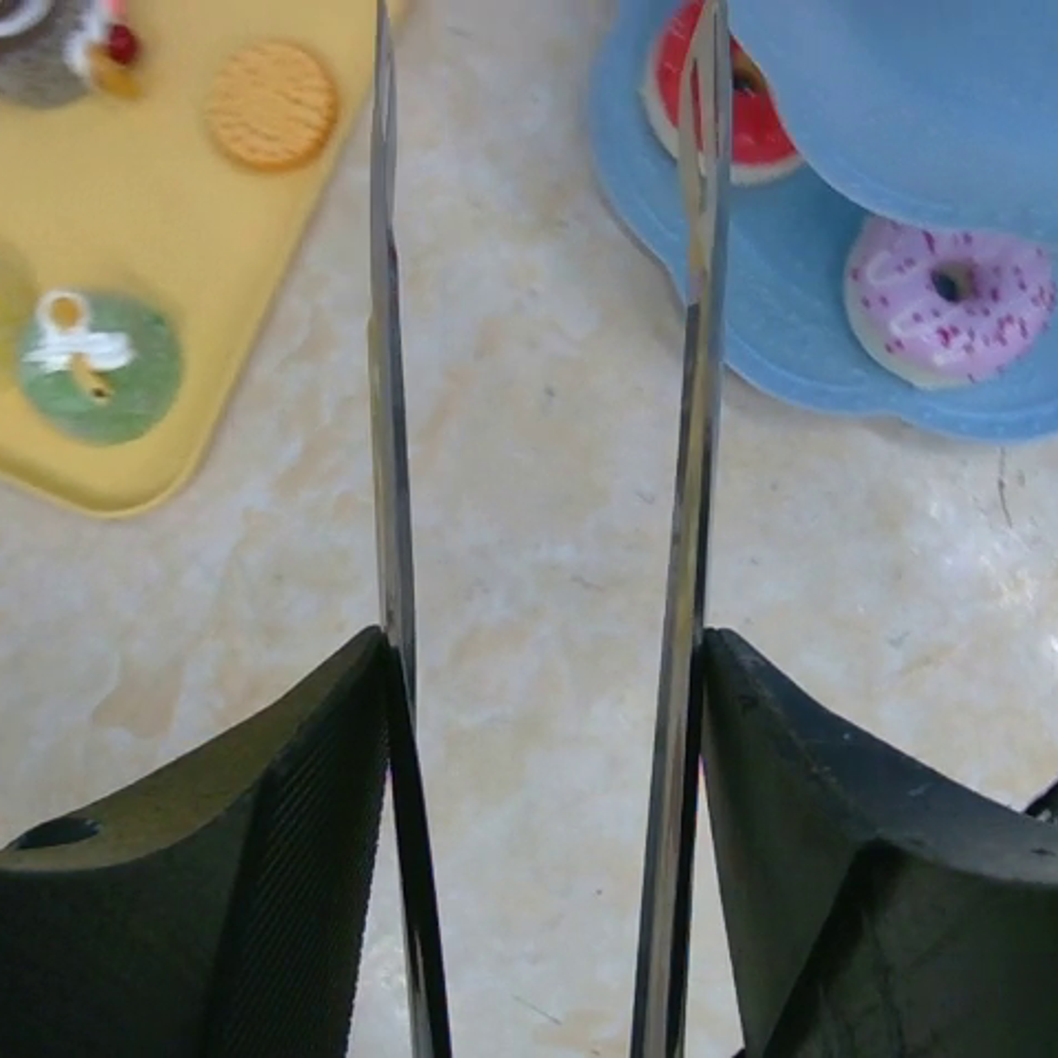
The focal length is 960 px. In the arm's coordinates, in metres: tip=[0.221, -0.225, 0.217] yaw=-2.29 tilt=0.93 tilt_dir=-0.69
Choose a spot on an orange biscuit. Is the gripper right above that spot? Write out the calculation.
Orange biscuit: at (274, 89)
Spot straight below the gripper: (564, 617)
Error right in the picture ≈ -0.107 m
Error up in the picture ≈ 0.193 m
Picture right, in the arm's axes = (cos(yaw), sin(yaw)) = (cos(-2.29), sin(-2.29)) = (-0.659, -0.752)
Picture up, in the arm's axes = (-sin(yaw), cos(yaw)) = (0.752, -0.659)
Move = error right × picture right + error up × picture up = -0.107 × (-0.659, -0.752) + 0.193 × (0.752, -0.659) = (0.216, -0.047) m
Goal = tip + move = (0.221, -0.225) + (0.216, -0.047) = (0.437, -0.272) m
Distance to move = √(0.216² + (-0.047)²) = 0.221 m
Lined up (within 0.02 m)? 0.221 ≥ 0.02, so no
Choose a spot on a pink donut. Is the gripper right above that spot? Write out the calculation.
Pink donut: at (948, 292)
Spot straight below the gripper: (564, 617)
Error right in the picture ≈ 0.131 m
Error up in the picture ≈ 0.112 m
Picture right, in the arm's axes = (cos(yaw), sin(yaw)) = (cos(-2.29), sin(-2.29)) = (-0.659, -0.752)
Picture up, in the arm's axes = (-sin(yaw), cos(yaw)) = (0.752, -0.659)
Move = error right × picture right + error up × picture up = 0.131 × (-0.659, -0.752) + 0.112 × (0.752, -0.659) = (-0.002, -0.172) m
Goal = tip + move = (0.221, -0.225) + (-0.002, -0.172) = (0.219, -0.397) m
Distance to move = √((-0.002)² + (-0.172)²) = 0.172 m
Lined up (within 0.02 m)? 0.172 ≥ 0.02, so no
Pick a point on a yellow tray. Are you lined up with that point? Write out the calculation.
Yellow tray: at (100, 186)
Spot straight below the gripper: (564, 617)
Error right in the picture ≈ -0.176 m
Error up in the picture ≈ 0.162 m
Picture right, in the arm's axes = (cos(yaw), sin(yaw)) = (cos(-2.29), sin(-2.29)) = (-0.659, -0.752)
Picture up, in the arm's axes = (-sin(yaw), cos(yaw)) = (0.752, -0.659)
Move = error right × picture right + error up × picture up = -0.176 × (-0.659, -0.752) + 0.162 × (0.752, -0.659) = (0.238, 0.026) m
Goal = tip + move = (0.221, -0.225) + (0.238, 0.026) = (0.459, -0.199) m
Distance to move = √(0.238² + 0.026²) = 0.239 m
Lined up (within 0.02 m)? 0.239 ≥ 0.02, so no
